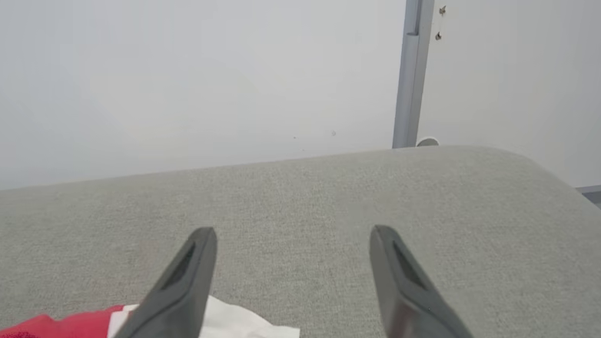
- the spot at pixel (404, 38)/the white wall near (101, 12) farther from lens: The spot at pixel (404, 38)
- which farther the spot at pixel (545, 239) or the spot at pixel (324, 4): The spot at pixel (324, 4)
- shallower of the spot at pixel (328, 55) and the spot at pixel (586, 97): The spot at pixel (328, 55)
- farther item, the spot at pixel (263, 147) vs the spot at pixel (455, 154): The spot at pixel (263, 147)
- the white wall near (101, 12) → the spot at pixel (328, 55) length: 31.5cm
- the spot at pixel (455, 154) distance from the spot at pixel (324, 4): 26.7cm
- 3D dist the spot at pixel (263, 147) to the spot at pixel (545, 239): 41.7cm
